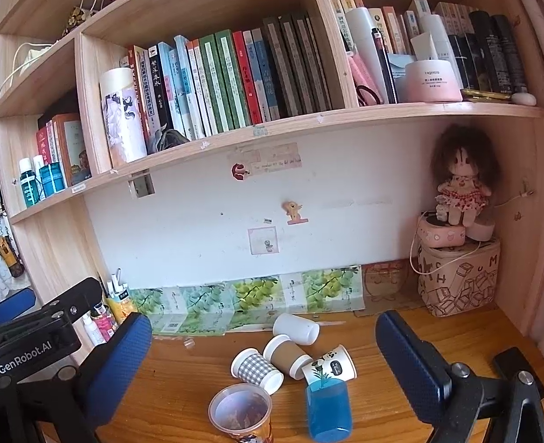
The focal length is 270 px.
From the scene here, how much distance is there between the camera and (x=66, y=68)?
380 millimetres

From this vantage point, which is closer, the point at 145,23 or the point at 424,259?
the point at 145,23

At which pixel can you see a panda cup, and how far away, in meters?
(329, 365), 0.415 meters

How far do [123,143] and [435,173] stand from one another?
662 millimetres

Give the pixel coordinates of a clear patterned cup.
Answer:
[242, 415]

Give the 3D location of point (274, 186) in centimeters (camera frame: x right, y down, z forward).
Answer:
(0.6, -8.2, 64.0)

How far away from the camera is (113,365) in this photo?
7.4 cm

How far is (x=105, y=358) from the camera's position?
7.3cm

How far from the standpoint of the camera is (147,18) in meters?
0.341

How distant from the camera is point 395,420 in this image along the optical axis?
12.40 inches

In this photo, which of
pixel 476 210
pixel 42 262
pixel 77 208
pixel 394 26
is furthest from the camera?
pixel 77 208

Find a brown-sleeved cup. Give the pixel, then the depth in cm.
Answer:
(287,356), 46.7 cm

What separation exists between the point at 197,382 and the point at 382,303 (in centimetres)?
49.0

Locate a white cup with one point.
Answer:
(297, 328)

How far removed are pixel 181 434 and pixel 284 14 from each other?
0.817 m

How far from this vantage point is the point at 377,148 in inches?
22.85

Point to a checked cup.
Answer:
(256, 369)

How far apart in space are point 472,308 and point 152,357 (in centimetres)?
82.0

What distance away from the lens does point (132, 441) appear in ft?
1.082

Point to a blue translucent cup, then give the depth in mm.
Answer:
(328, 412), 326 mm

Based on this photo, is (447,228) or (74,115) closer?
(447,228)

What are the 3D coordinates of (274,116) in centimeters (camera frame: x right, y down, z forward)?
(0.5, -18.8, 45.6)

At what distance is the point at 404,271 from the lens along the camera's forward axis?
0.652 meters
